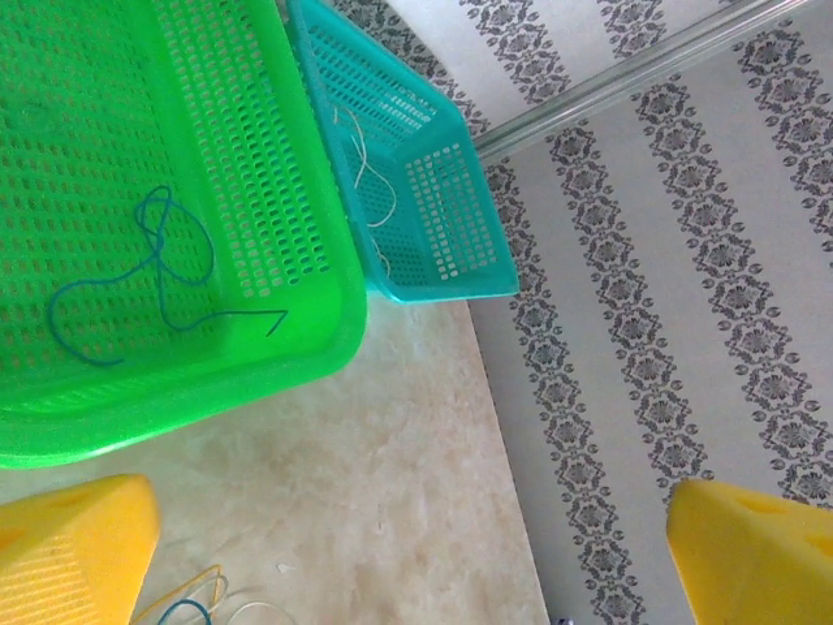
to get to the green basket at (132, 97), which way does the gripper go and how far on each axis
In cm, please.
left 19, up 5, forward 31
